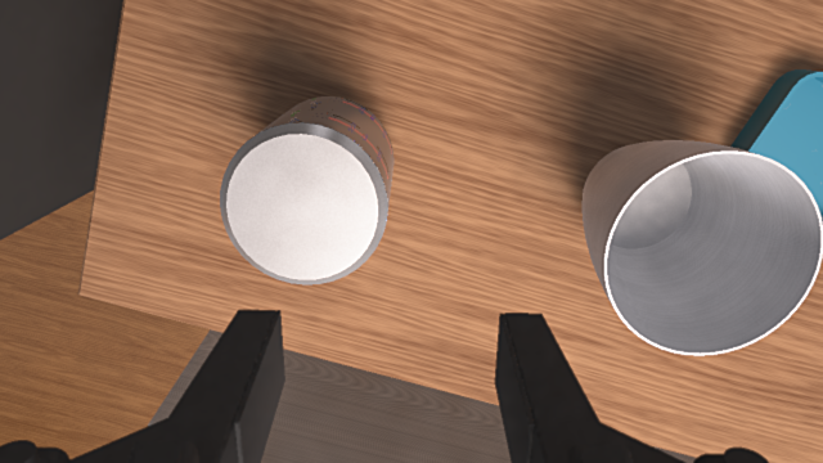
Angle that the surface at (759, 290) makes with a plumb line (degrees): 5
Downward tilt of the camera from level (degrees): 72
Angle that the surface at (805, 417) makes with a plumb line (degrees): 90
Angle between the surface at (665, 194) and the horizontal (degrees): 0
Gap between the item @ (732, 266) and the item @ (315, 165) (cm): 10
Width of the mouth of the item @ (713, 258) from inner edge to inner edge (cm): 9
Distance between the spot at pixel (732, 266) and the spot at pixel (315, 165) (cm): 23
